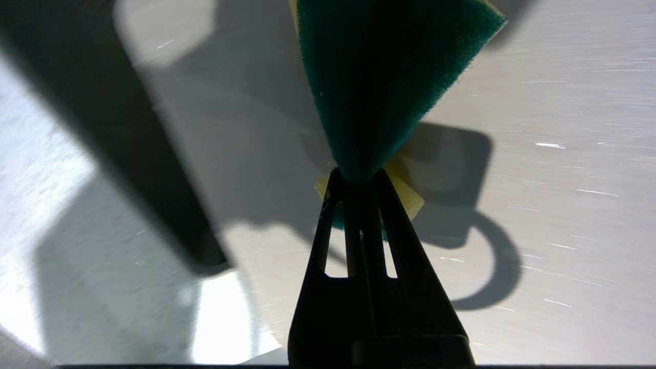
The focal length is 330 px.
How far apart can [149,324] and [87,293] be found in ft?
0.177

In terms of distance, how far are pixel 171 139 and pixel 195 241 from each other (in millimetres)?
80

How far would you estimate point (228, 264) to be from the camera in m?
0.267

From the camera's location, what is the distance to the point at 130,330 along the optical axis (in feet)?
0.936

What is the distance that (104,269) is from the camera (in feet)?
0.847

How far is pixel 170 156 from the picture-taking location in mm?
231

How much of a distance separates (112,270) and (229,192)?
0.381 feet

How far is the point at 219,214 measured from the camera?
0.822 feet

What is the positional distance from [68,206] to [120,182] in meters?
0.043

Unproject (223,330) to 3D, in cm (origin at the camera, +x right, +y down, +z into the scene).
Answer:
(-9.4, 12.5, 29.5)

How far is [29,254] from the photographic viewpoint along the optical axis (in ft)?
0.815

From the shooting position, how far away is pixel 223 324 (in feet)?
0.955

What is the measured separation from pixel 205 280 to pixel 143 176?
3.79 inches

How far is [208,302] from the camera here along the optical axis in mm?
280

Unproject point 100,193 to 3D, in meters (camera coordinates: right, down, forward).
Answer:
(-0.163, 0.003, 0.235)

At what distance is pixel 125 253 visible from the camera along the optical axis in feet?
0.835

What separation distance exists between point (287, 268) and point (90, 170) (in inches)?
6.23

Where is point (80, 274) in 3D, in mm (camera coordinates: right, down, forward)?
(-195, 67, 259)
